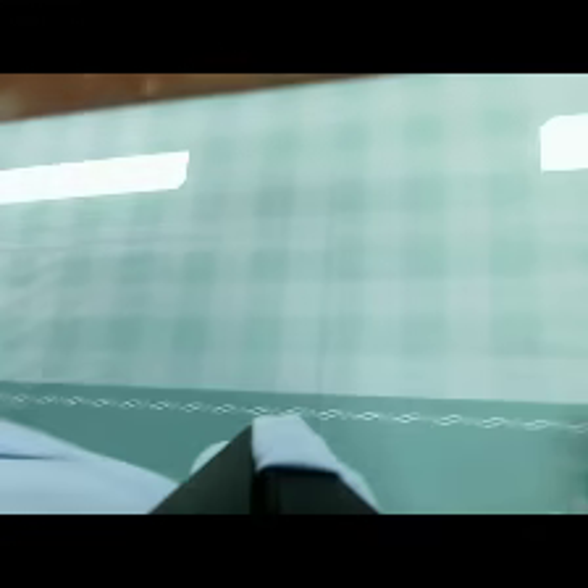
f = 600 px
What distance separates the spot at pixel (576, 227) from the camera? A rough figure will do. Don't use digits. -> fifty-five centimetres
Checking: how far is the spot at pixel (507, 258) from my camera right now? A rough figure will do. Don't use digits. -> fifty-six centimetres
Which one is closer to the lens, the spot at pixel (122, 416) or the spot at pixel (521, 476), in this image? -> the spot at pixel (521, 476)
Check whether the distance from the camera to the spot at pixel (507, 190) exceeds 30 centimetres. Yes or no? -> yes
